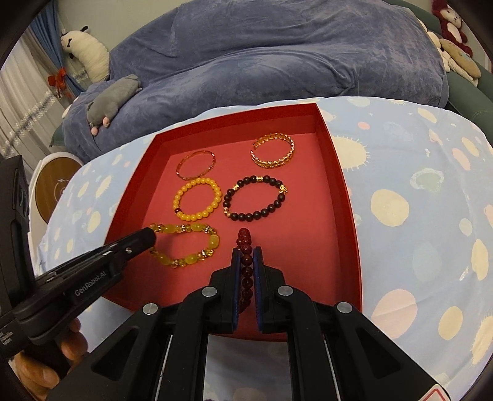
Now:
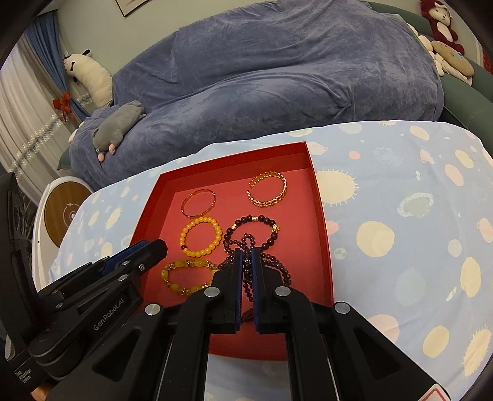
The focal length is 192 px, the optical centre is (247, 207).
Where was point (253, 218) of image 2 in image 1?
[258, 178]
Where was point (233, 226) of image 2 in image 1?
[235, 186]
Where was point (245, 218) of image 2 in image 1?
[248, 178]
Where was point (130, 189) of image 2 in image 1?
[122, 156]
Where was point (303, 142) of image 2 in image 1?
[314, 104]
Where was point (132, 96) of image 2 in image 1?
[129, 70]
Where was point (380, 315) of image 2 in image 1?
[398, 290]
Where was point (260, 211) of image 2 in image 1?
[265, 171]
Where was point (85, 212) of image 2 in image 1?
[75, 184]
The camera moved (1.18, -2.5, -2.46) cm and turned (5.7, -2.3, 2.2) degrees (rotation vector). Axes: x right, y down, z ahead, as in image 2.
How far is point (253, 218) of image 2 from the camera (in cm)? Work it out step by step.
Same point in image 1: (258, 178)
Lens distortion: small
Without the rotation = (258, 178) rotated by (-5.7, 2.3, -2.2) degrees = (265, 197)
Disparity in y = 197 − 218 = -21 px
Pixels from centre = 197 − 207 = -10 px
Depth = (focal length × move down − pixels from centre × move ahead) ÷ disparity = (192 × (-2.5) − (-10) × (-2.46)) ÷ (-21) = (-480 − 24.6) ÷ (-21) = -504.6 ÷ (-21) = 24.0 cm
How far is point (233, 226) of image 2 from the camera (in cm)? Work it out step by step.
Same point in image 1: (235, 186)
Lens distortion: small
Without the rotation = (235, 186) rotated by (-5.7, 2.3, -2.2) degrees = (242, 206)
Disparity in y = 206 − 226 = -20 px
Pixels from centre = 206 − 207 = -1 px
Depth = (focal length × move down − pixels from centre × move ahead) ÷ disparity = (192 × (-2.5) − (-1) × (-2.46)) ÷ (-20) = (-480 − 2.46) ÷ (-20) = -482.46 ÷ (-20) = 24.1 cm
